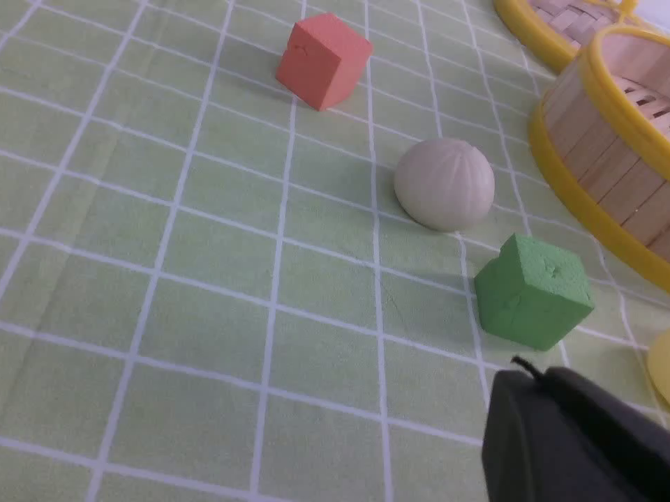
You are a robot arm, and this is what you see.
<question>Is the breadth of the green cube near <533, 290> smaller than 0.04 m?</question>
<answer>no</answer>
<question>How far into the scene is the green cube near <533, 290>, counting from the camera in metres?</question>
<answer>0.271 m</answer>
